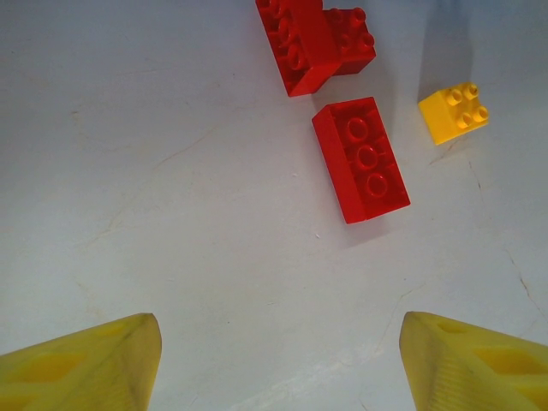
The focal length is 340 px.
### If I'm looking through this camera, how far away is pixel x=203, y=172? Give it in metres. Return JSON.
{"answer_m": 0.17}

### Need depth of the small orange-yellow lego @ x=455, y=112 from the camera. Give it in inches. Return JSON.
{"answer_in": 8}

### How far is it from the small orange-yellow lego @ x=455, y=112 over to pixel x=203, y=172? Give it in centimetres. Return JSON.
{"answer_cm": 16}

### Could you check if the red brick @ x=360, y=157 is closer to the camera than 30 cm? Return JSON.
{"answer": true}

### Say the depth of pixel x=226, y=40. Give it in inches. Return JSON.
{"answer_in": 7}

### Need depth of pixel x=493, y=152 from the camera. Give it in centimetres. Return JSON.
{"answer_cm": 24}

